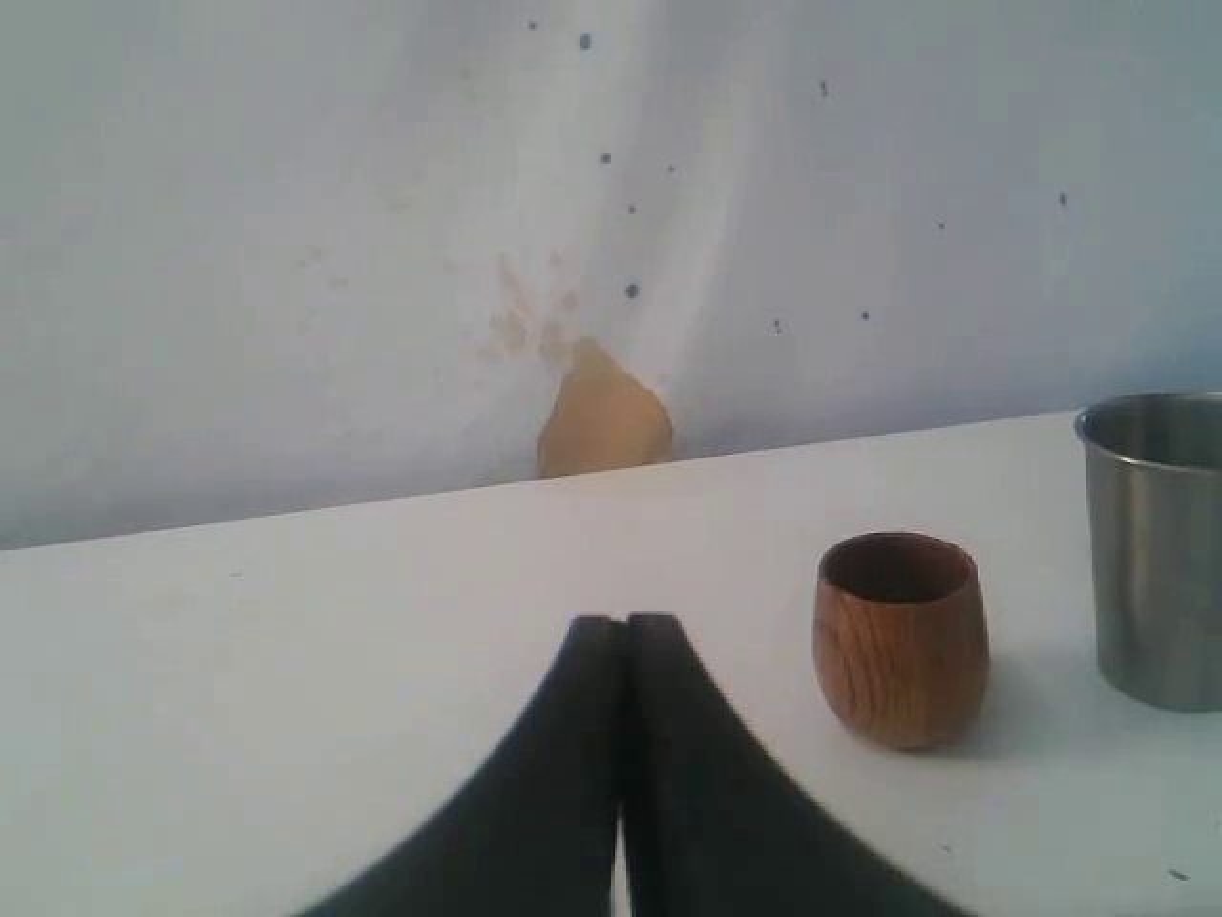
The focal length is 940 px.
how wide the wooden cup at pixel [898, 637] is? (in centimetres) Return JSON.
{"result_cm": 7.2}
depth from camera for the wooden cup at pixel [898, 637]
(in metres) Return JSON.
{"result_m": 0.387}
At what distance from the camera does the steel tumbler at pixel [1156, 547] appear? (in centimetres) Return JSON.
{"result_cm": 39.6}
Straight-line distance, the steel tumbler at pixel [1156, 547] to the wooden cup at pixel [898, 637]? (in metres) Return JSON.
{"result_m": 0.115}
